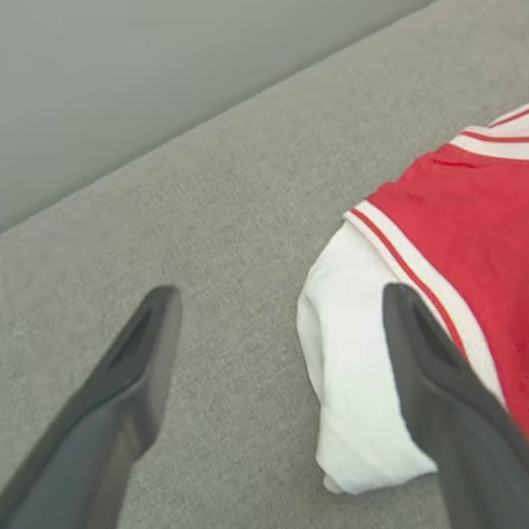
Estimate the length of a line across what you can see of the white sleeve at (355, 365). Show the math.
Physical size ≈ 12.1 cm
Edges: (330, 241), (381, 488)
Apparent size = √((381 − 330)² + (488 − 241)²) = 252 px
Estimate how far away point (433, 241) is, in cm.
25.2
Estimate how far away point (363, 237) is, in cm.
26.4
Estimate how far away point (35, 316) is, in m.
0.291
